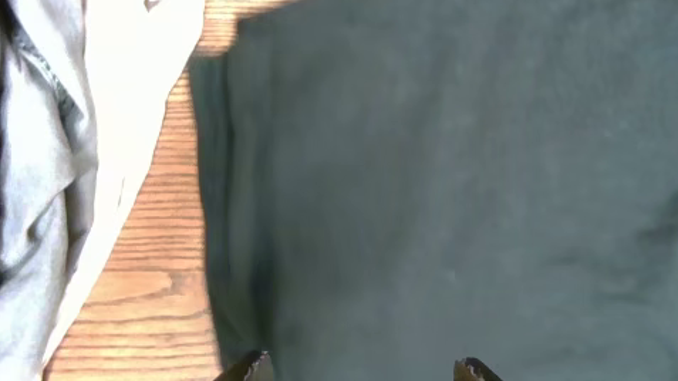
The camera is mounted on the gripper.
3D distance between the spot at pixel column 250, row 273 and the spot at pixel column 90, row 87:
0.116 m
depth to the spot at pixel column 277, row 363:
0.255 m
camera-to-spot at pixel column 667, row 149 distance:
0.251 m
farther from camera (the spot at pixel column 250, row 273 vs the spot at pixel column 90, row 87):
The spot at pixel column 250, row 273
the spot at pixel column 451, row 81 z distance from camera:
0.246 m
